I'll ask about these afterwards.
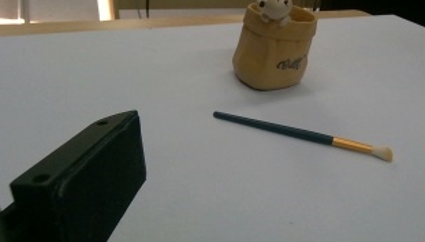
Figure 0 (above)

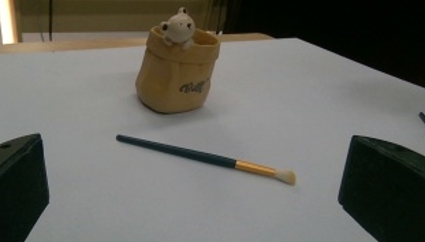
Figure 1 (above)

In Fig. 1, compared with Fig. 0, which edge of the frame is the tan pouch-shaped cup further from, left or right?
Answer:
right
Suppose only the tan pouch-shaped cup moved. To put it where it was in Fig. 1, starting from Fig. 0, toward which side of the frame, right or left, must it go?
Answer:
left
